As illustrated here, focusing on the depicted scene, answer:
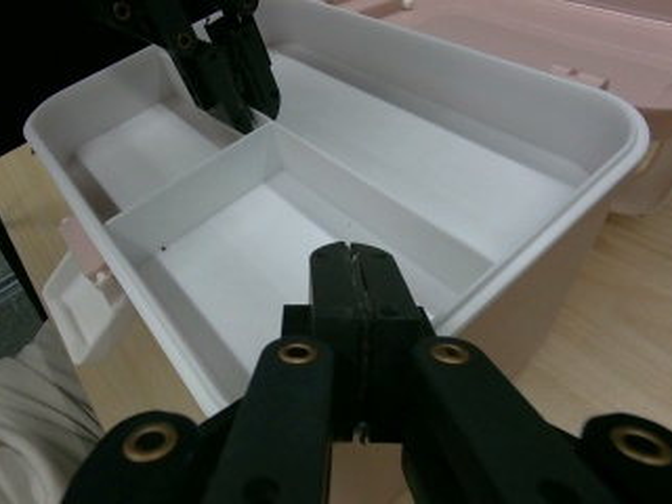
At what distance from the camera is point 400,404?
78 mm

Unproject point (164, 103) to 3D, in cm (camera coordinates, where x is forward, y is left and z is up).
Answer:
(24.0, 9.2, 8.0)

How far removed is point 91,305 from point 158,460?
0.426ft

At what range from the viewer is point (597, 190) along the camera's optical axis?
0.133 meters

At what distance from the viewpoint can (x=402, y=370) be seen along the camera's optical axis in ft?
0.254

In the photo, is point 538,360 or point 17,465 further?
point 17,465

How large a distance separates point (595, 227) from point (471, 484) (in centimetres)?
13.0

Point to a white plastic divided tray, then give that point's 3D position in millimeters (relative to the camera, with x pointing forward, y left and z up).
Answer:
(452, 127), at (196, -49, 53)

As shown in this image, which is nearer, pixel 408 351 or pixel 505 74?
pixel 408 351

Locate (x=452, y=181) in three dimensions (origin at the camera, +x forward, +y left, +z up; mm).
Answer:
(174, -43, 26)

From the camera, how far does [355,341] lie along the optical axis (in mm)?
78

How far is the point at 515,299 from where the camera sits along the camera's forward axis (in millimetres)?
116

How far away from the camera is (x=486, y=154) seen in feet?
0.598

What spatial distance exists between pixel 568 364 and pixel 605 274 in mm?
63

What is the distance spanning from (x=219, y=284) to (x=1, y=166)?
40.3 cm

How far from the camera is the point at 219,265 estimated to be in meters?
0.162

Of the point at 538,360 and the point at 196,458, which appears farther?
the point at 538,360

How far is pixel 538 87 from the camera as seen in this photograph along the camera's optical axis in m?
0.167
